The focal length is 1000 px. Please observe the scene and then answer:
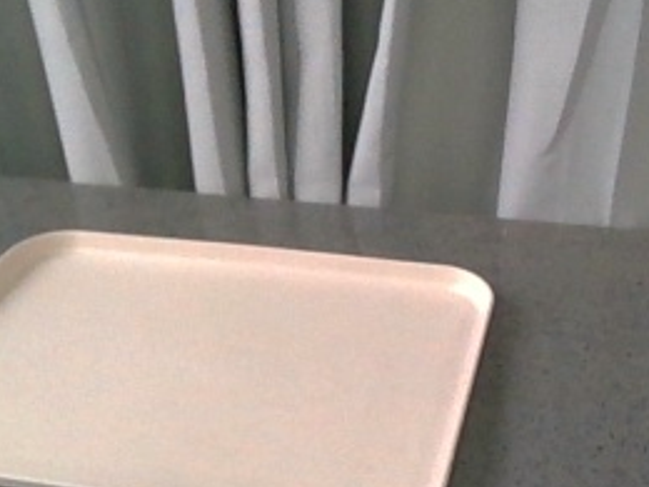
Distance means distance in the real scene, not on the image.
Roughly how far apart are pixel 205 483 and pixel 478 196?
0.320 metres

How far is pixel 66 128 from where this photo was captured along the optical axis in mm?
758

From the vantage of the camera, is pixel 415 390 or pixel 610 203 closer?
pixel 415 390

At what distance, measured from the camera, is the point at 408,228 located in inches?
26.65

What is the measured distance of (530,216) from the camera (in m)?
0.672

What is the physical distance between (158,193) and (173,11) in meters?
0.131

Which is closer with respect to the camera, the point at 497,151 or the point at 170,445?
the point at 170,445

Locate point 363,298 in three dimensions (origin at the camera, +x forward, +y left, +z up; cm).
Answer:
(59.8, -2.4, -3.3)

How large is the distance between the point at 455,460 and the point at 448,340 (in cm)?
10.1

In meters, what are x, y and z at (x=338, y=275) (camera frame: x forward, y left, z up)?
(0.620, -0.009, -0.021)

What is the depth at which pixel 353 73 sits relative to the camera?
0.669 metres

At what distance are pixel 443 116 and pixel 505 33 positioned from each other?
7.0cm

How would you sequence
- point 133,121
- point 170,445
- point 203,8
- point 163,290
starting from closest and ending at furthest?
point 170,445 → point 163,290 → point 203,8 → point 133,121

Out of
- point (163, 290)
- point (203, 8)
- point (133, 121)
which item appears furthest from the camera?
point (133, 121)

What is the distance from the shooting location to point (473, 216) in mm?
688

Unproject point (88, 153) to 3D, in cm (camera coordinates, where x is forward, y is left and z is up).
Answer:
(76.3, 17.4, 6.6)

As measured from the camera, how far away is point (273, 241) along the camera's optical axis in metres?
0.671

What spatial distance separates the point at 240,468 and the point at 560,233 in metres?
0.298

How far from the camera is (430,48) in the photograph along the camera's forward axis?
64.3 centimetres

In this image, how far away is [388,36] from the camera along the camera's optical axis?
62.7cm

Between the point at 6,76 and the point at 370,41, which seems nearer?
the point at 370,41

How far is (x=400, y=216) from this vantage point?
69.3 cm

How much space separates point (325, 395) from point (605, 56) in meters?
0.261
